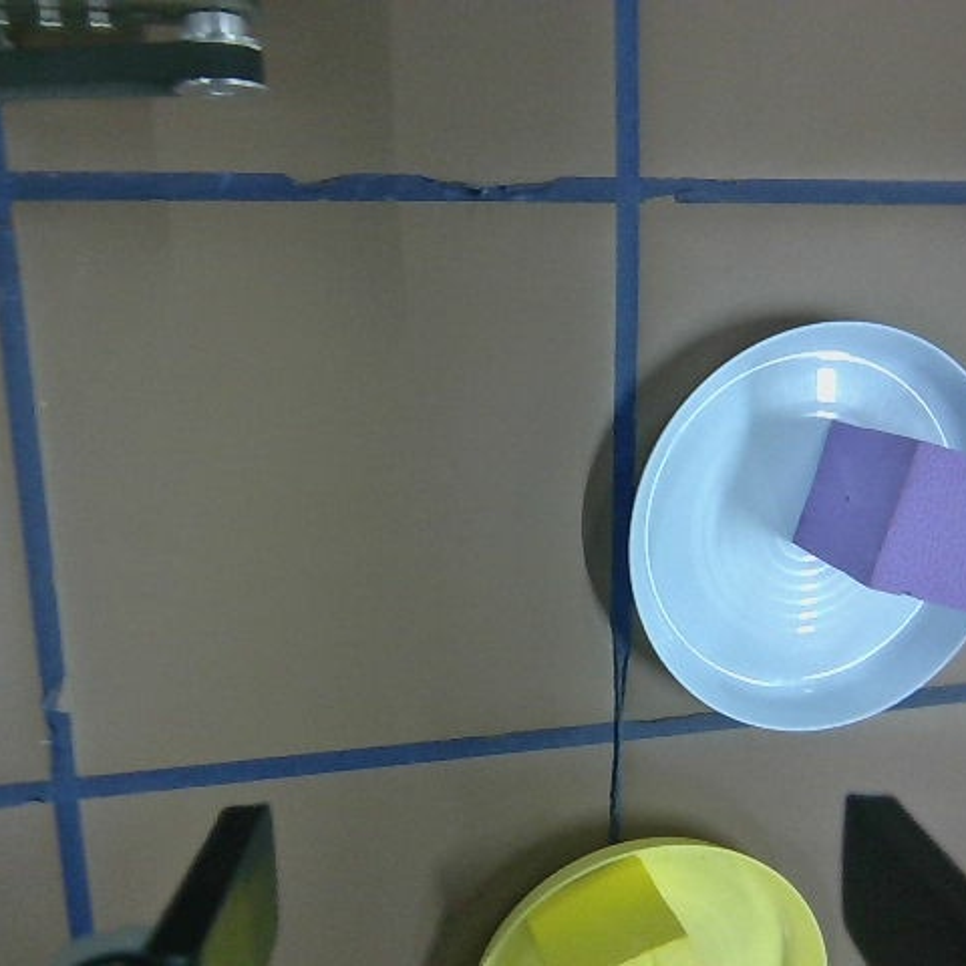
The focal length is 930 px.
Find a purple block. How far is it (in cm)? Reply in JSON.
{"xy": [918, 518], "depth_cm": 35.7}
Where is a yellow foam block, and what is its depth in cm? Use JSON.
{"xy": [610, 916], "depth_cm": 41.1}
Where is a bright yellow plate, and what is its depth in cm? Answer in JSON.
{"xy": [745, 916], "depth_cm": 46.3}
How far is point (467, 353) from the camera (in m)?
0.381
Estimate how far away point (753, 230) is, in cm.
39.4
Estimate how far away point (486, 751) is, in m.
0.421
